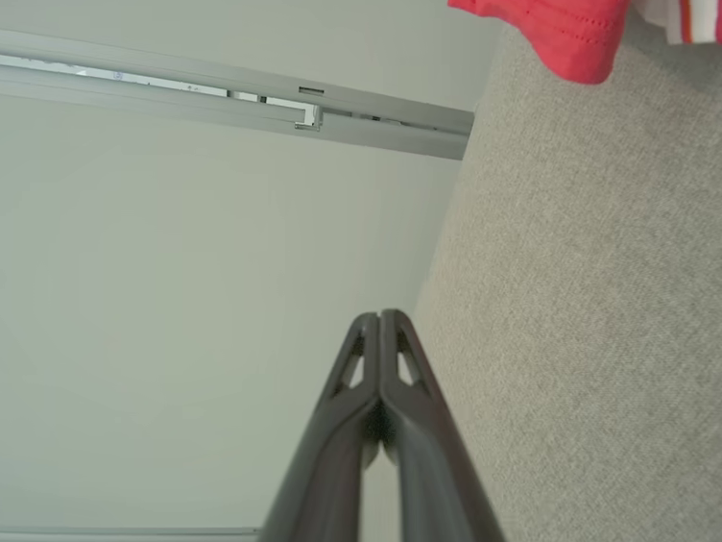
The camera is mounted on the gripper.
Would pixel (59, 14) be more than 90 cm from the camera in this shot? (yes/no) no
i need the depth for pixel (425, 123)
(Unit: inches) ~28.0 in
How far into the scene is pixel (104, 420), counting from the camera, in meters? ~0.928 m
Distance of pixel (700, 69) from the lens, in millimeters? ~158 mm
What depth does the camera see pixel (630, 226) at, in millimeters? ~181 mm
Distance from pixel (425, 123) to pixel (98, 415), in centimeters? ~82.4 cm
